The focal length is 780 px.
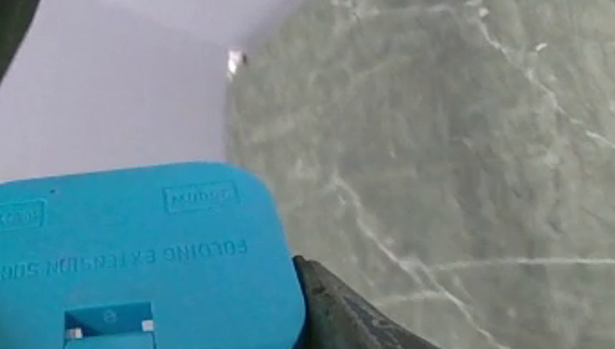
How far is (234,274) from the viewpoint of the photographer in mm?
131

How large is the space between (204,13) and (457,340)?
0.57 meters

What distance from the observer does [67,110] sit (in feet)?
2.75

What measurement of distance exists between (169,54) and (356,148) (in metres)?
0.35

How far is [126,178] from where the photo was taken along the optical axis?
0.15 m

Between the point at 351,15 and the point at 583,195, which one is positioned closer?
the point at 583,195

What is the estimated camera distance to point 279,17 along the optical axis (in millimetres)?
993

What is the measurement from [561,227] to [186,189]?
1.391 feet

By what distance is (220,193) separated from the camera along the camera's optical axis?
148 mm

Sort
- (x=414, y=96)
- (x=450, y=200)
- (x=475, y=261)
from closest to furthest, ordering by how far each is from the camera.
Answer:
(x=475, y=261) → (x=450, y=200) → (x=414, y=96)

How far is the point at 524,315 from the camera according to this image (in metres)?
0.53

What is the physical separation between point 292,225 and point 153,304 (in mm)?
656

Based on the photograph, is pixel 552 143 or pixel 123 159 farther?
pixel 123 159

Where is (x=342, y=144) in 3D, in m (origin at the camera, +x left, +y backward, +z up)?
(-0.029, -0.753, 0.028)

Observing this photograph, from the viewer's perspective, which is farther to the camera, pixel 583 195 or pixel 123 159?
pixel 123 159

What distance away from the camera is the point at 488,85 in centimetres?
62.1

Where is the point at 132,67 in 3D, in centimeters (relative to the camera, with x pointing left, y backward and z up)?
(21.5, -92.8, 13.1)

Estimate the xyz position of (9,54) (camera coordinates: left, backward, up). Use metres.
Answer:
(0.088, -0.219, 0.036)

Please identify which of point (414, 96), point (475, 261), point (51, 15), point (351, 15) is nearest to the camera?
point (475, 261)

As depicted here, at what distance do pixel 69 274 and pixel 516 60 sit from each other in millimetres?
522

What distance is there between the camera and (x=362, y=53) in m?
0.77

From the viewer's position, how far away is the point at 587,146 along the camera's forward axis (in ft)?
1.75

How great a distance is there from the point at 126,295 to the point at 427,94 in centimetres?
57.0
